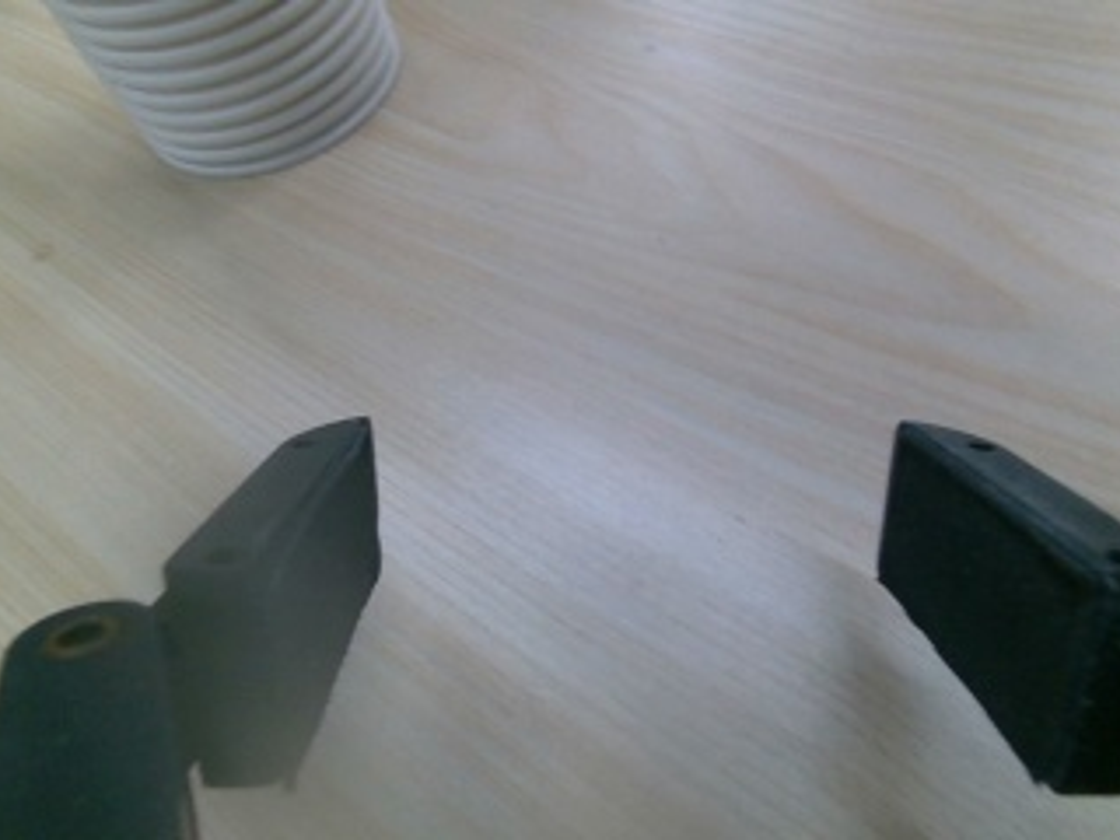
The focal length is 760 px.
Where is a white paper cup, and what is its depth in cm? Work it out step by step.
Location: (246, 78)
Endpoints: (106, 87), (390, 87)
Apparent span = 390 - 106 = 284 px
Physical span ≈ 6.7 cm
Depth = focal length · physical span / apparent span = 760 · 6.7 / 284 = 17.9 cm
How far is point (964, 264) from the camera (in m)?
0.15
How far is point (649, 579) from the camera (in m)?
0.13
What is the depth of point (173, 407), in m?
0.16
